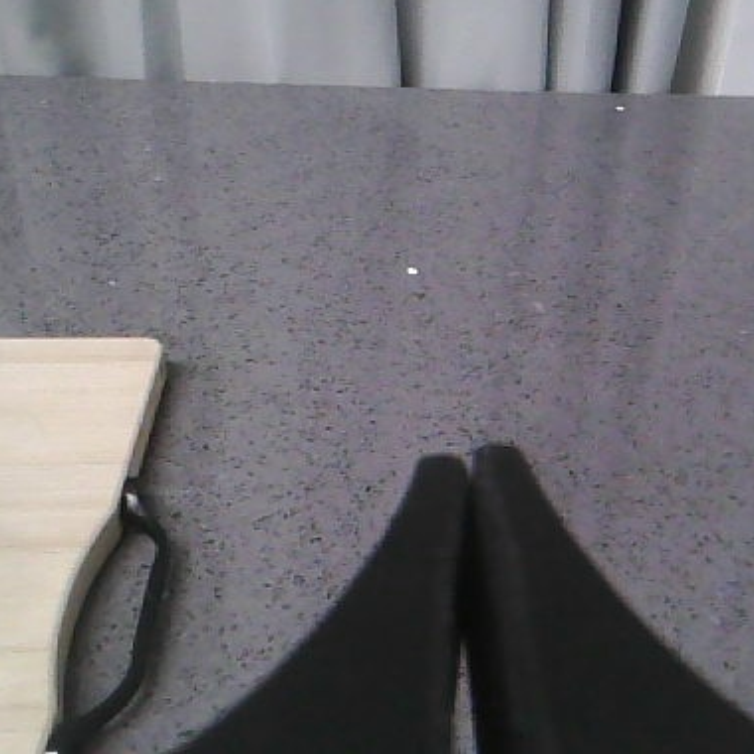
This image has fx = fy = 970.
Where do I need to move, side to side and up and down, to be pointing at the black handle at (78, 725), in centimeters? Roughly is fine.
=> left: 12 cm / down: 16 cm
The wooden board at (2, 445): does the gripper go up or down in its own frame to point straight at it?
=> down
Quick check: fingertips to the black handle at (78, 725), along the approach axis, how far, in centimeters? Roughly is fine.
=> 12 cm
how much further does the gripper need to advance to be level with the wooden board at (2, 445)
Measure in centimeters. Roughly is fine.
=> 23 cm
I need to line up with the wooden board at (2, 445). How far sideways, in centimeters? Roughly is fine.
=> left: 18 cm
